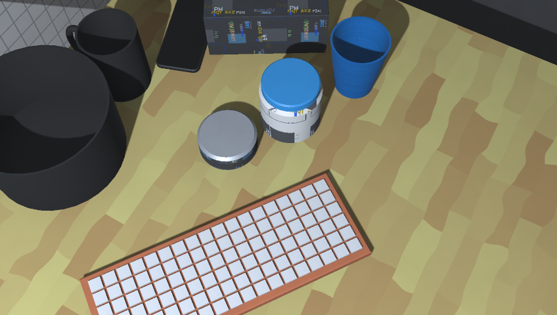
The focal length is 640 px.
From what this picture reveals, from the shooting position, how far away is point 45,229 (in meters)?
0.870

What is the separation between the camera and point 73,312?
2.678 ft

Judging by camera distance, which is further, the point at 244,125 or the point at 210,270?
the point at 244,125

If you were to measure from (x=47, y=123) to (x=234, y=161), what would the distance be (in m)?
0.291

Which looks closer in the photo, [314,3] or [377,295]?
[377,295]

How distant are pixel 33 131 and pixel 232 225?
13.23 inches

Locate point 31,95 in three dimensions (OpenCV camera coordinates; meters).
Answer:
(-0.366, -0.092, 0.949)

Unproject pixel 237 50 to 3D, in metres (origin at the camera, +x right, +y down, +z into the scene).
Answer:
(-0.064, -0.166, 0.996)

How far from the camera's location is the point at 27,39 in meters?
1.377

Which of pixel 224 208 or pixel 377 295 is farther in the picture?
pixel 224 208

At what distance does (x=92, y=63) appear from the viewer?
0.858m

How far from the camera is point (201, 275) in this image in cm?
82.3

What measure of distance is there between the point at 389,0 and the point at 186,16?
0.335 meters

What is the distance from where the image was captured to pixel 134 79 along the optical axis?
0.934 metres

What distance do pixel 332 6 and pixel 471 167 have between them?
1.154 feet

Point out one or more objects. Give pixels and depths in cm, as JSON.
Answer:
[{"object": "cup", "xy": [358, 48], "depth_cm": 95.4}, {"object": "phone", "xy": [184, 38], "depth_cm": 101.1}, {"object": "mug", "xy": [109, 39], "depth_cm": 95.9}, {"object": "jar", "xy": [290, 100], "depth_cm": 84.7}]

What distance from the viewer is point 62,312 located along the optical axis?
2.679 ft

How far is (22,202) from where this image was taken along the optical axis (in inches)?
34.12
